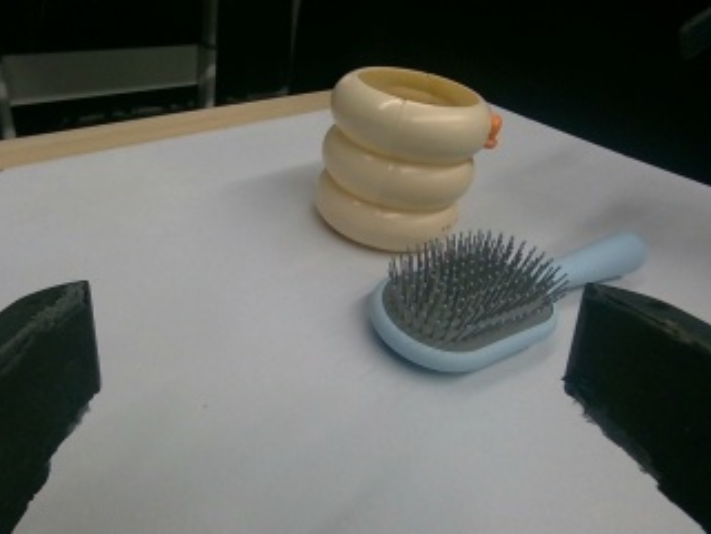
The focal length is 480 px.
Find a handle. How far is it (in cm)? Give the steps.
Position in the image: (612, 256)
Edge pixels: (597, 243), (610, 276)
Apparent size = √((610 - 597)² + (276 - 243)²) = 35 px
Physical size ≈ 2.4 cm
Distance = focal length × physical size / apparent size = 480 × 2.4 / 35 = 32.9 cm
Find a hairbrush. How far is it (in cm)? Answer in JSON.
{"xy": [463, 308], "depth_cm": 24.3}
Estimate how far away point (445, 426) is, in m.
0.221
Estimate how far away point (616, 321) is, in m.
0.076
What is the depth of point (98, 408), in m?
0.204
